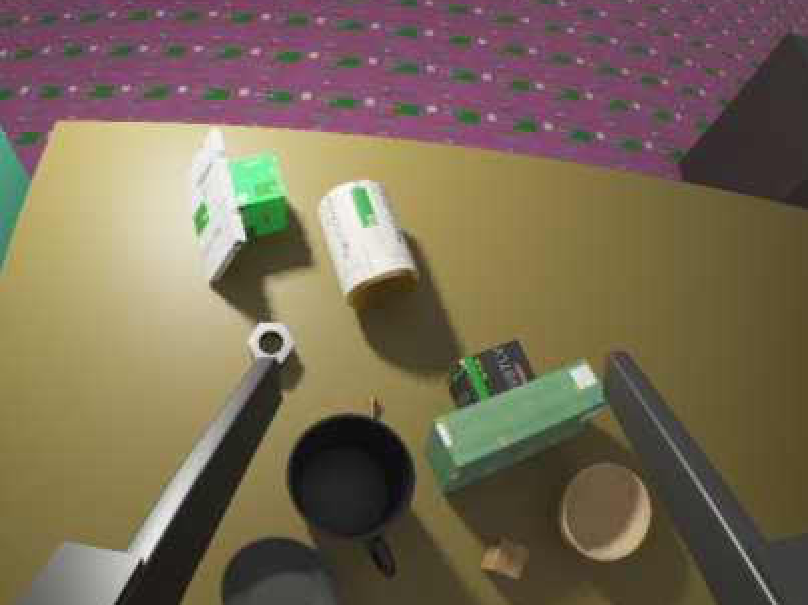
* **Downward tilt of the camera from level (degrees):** 64 deg
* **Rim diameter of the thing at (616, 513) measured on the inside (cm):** 8.8 centimeters
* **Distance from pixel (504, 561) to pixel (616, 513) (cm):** 13.4 centimeters
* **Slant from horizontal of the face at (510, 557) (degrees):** 1 deg
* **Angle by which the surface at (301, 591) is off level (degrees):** 1 deg
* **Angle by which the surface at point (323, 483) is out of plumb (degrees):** 90 deg
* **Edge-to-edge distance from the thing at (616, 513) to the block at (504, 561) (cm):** 3.4 centimeters
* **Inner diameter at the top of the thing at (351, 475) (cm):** 8.7 centimeters
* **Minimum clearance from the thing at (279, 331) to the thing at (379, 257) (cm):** 6.2 centimeters
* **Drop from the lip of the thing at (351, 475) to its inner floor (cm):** 11.5 centimeters
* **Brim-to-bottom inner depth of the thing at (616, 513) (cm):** 4.4 centimeters
